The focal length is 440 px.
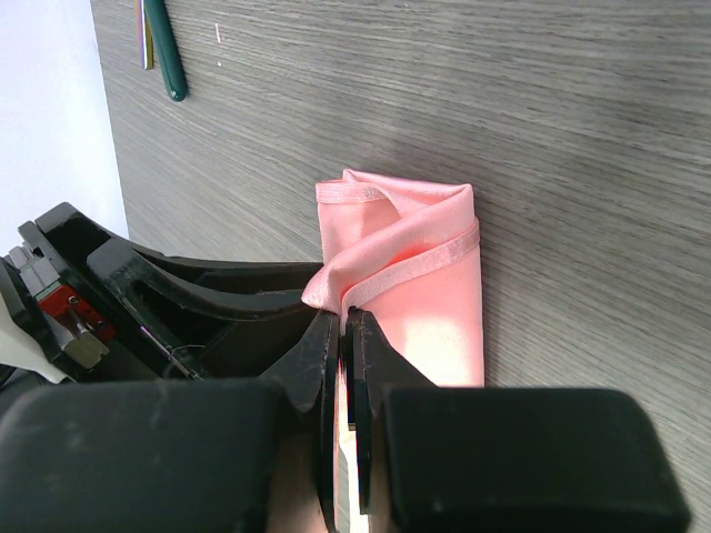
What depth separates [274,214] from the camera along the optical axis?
0.911ft

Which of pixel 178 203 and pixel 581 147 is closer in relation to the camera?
pixel 581 147

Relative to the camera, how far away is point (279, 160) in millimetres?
258

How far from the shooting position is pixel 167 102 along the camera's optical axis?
34.7cm

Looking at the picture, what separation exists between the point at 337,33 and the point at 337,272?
0.402 ft

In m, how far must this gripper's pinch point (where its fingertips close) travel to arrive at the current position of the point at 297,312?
0.023

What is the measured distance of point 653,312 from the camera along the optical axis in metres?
0.135

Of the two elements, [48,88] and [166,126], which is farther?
[48,88]

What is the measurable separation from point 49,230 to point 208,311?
0.058m

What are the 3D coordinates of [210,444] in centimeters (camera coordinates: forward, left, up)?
(3.4, 1.2, -1.4)

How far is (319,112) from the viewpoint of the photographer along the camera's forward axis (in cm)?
22.1

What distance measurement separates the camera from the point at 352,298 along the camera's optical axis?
14.1 cm

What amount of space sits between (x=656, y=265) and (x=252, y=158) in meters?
0.227

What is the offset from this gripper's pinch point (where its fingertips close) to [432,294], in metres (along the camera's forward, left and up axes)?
(0.007, -0.030, 0.008)

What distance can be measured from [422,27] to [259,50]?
4.52 inches

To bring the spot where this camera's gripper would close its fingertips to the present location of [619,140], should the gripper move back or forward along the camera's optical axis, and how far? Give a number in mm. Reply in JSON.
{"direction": "back", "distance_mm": 21}

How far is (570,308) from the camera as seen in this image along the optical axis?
0.154 metres

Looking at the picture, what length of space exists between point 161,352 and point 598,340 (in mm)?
144

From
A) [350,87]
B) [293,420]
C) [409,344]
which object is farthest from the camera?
[350,87]

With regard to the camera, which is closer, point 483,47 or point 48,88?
point 483,47

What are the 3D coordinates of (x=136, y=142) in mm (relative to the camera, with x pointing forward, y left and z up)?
(423, 217, 121)

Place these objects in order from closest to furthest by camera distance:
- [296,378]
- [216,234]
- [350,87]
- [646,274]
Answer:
[296,378], [646,274], [350,87], [216,234]

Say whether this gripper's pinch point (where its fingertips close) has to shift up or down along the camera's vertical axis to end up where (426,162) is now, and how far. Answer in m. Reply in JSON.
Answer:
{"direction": "up", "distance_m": 0.061}

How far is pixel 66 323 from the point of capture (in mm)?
113

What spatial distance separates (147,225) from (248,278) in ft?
1.106

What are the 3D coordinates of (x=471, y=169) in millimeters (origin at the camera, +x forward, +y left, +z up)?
(167, -44, 37)

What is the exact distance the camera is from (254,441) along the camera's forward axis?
4.0 cm
